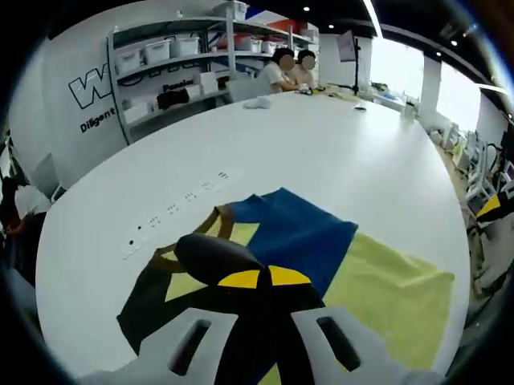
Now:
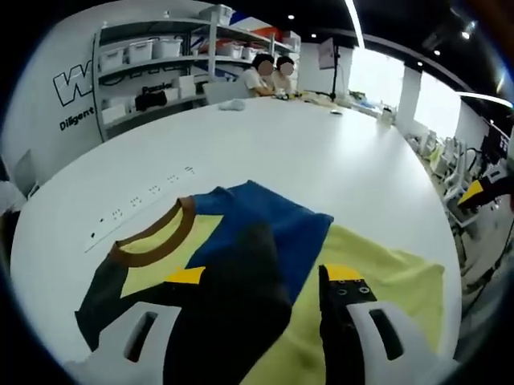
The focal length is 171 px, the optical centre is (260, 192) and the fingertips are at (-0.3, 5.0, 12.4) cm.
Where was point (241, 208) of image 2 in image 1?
[275, 216]
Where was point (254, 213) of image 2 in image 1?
[288, 221]
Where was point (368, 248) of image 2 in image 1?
[387, 255]
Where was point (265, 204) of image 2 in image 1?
[297, 212]
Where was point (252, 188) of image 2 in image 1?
[285, 196]
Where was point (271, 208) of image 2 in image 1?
[302, 216]
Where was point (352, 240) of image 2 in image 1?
[373, 247]
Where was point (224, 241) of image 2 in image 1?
[261, 249]
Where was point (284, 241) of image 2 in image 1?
[314, 248]
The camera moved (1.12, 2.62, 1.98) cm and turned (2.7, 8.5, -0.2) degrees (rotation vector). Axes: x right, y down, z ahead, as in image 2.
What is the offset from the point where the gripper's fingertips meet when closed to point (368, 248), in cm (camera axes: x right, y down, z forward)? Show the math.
Match in image 1: (387, 255)
Lens distortion: too large to triangulate
Estimated depth: about 18.0 cm
Right of the camera: about 13.9 cm
Down from the camera: about 7.2 cm
Offset = (right, down, depth) - fingertips = (13.9, 7.2, 18.0) - (-0.3, 5.0, 12.4) = (14.2, 2.2, 5.6) cm
Between the fingers? no
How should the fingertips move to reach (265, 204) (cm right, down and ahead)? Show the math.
Match in image 1: (297, 212)
Lens distortion: small
Corrected for the turn = (297, 212) rotated by (-2.7, -8.5, 0.2) degrees = (271, 220)
Parallax in y = 220 - 204 = 16 px
Pixels from centre = 220 - 192 = 28 px
Depth = (focal length * move down - pixels from centre * move ahead) / parallax = (171 * 2.62 - 28 * 1.98) / 16 = (448.02 - 55.44) / 16 = 392.58 / 16 = 24.5 cm
Right of the camera = (x - centre x) * depth / focal length = (265 - 260) * 24.5 / 171 = 0.7 cm
Down from the camera = (y - centre y) * depth / focal length = (204 - 192) * 24.5 / 171 = 1.7 cm
Offset = (right, down, depth) - fingertips = (0.7, 1.7, 24.5) - (-0.3, 5.0, 12.4) = (1.0, -3.3, 12.1) cm
Between the fingers? no
